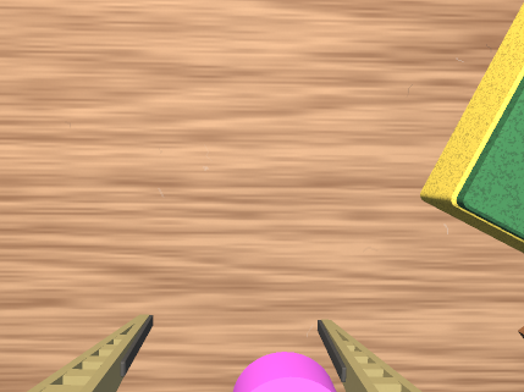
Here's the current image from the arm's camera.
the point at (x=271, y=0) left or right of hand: right
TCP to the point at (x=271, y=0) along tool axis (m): 0.020
